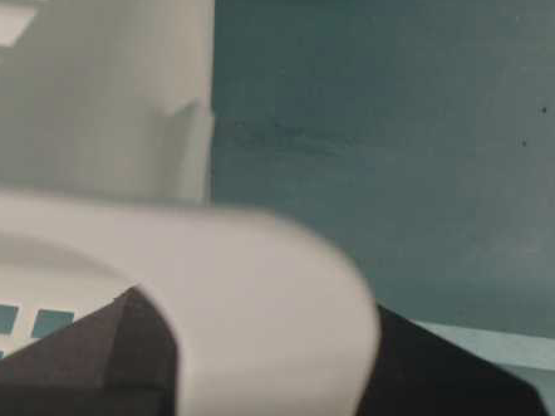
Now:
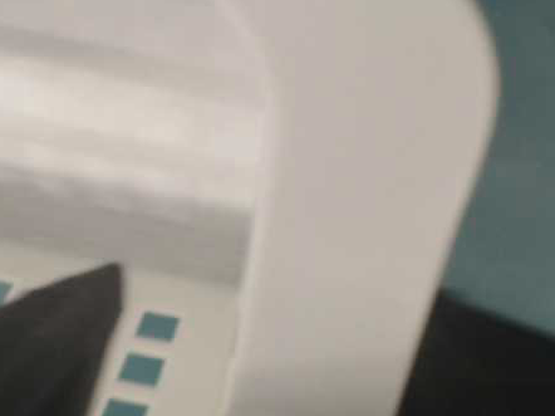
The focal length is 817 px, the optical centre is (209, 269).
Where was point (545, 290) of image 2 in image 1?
[454, 258]
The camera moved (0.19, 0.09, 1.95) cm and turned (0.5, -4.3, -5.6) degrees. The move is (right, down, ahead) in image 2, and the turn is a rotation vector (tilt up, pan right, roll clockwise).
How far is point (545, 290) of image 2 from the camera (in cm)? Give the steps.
Same point in image 1: (454, 258)
Lens distortion: small
Corrected for the turn = (454, 258) rotated by (-0.5, 4.3, 5.6) degrees = (522, 293)
Parallax in x = 522 - 545 = -23 px
Pixels from centre = 522 - 209 = 313 px
Depth = (focal length * move right - pixels from centre * move ahead) / parallax = (817 * 0.19 - 313 * 1.95) / (-23) = (155.23 - 610.35) / (-23) = -455.12 / (-23) = 19.8 cm
